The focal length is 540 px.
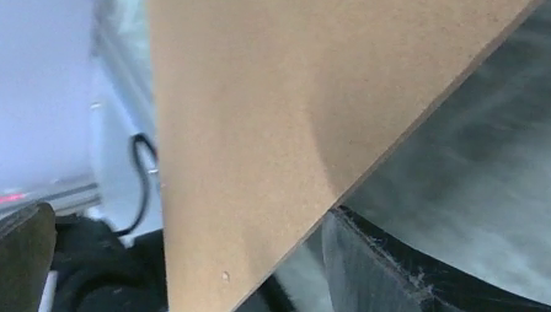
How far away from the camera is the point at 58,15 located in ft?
1.737

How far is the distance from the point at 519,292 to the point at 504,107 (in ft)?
0.246

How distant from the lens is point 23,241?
117mm

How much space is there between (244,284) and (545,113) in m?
0.120

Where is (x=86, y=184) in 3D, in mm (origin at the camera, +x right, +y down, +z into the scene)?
(-262, 40, 714)

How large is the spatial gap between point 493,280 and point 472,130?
64 mm

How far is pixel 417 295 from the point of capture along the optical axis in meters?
0.085

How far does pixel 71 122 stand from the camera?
650mm

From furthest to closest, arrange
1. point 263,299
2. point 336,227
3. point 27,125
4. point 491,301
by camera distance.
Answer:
1. point 27,125
2. point 263,299
3. point 336,227
4. point 491,301

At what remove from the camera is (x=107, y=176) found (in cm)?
66.3

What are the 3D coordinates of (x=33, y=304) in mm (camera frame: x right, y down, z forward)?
(-59, 36, 124)

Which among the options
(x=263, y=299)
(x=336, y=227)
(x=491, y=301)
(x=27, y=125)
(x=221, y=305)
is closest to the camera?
(x=491, y=301)

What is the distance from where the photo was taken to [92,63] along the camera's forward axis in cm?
60.0

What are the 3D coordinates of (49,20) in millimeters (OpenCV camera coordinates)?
(-235, -141, 528)

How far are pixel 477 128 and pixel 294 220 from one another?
9.2 cm

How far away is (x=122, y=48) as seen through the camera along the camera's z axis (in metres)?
0.529

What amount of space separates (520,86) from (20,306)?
17.6 cm

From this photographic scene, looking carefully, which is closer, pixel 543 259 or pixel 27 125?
pixel 543 259

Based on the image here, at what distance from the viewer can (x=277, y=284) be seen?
14.92 inches

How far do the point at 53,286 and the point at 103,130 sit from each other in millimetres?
335

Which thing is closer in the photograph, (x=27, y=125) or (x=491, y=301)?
(x=491, y=301)

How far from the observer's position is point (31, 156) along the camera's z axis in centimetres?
65.3

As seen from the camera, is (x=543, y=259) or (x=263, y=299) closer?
(x=543, y=259)
